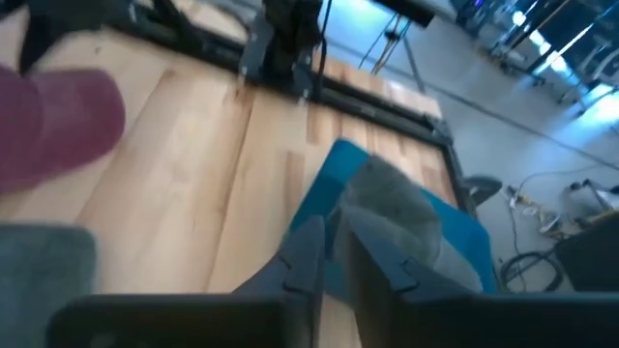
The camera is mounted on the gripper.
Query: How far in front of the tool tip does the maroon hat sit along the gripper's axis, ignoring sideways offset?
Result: 21.7 centimeters
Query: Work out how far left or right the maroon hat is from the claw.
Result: left by 25.5 centimeters
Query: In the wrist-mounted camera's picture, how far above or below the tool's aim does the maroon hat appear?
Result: up by 1.2 centimeters
